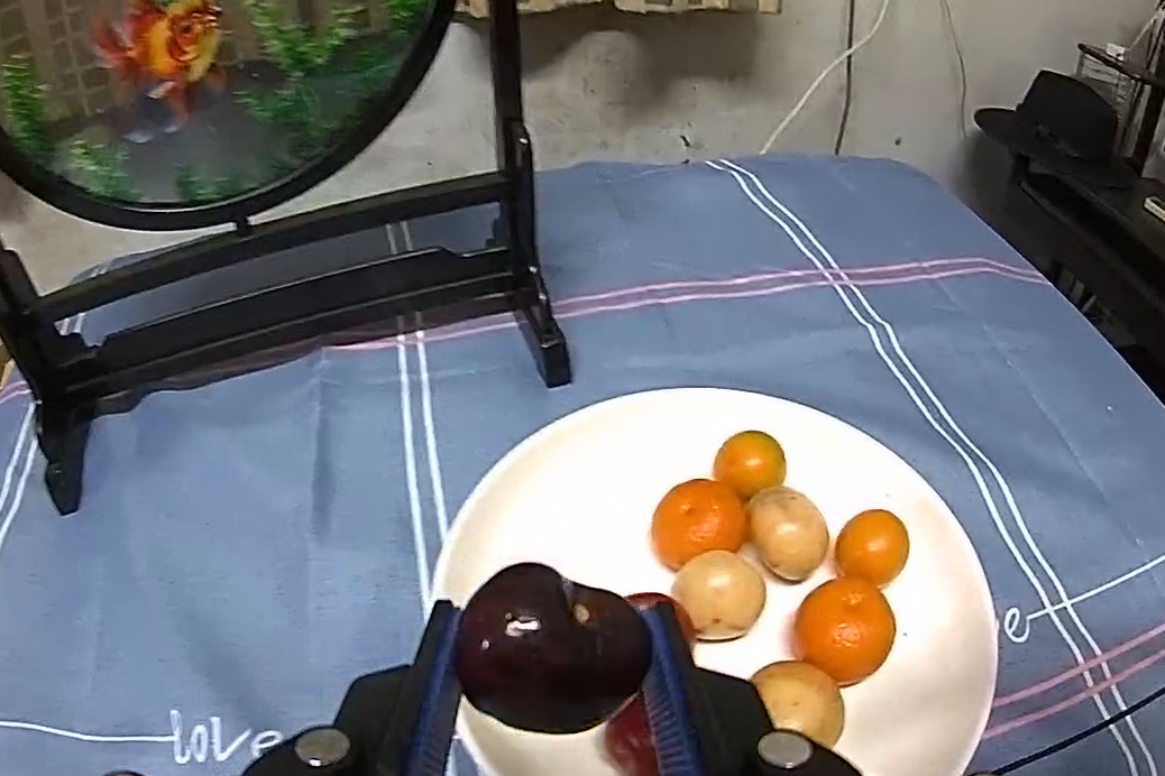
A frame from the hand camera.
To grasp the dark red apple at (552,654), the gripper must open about 3.1 centimeters.
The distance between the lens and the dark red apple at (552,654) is 10.2 centimeters.
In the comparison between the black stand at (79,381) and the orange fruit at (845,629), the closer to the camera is the orange fruit.
